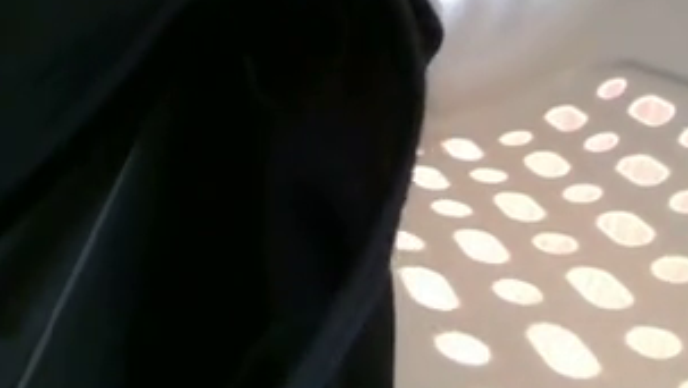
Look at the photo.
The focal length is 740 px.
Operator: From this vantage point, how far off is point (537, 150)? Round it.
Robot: It's 14 inches away.
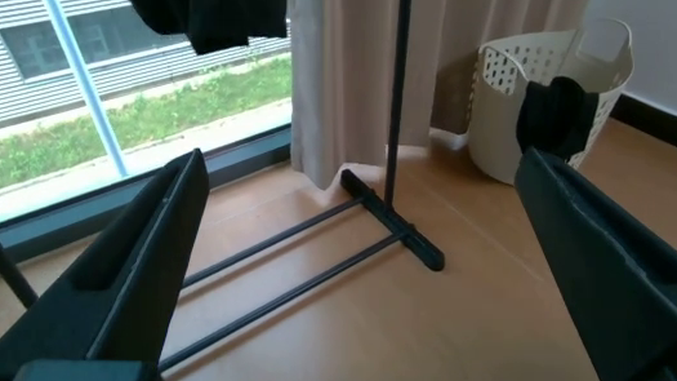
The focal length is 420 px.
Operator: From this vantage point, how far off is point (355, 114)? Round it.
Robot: It's 45 inches away.
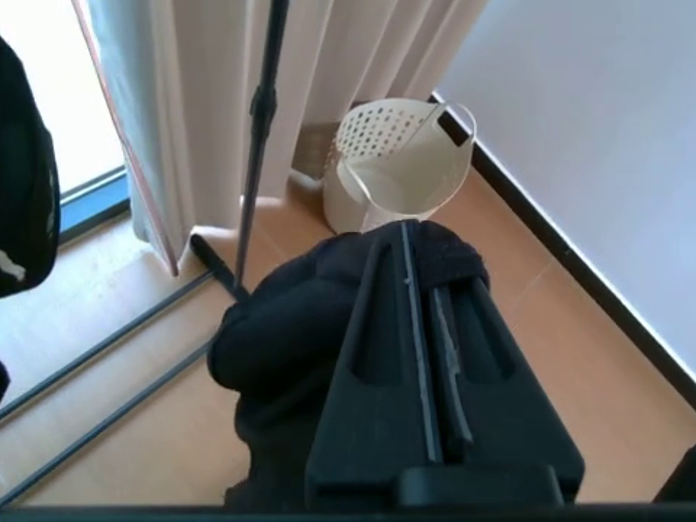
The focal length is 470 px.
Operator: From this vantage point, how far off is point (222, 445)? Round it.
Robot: It's 47 inches away.
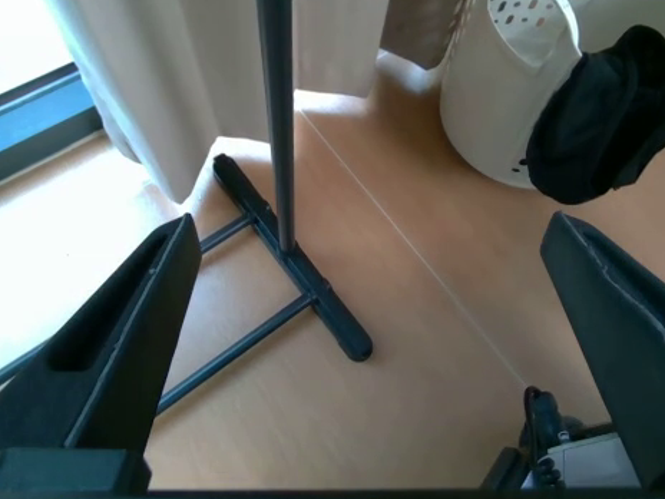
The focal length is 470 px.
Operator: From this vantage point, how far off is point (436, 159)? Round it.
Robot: It's 33 inches away.
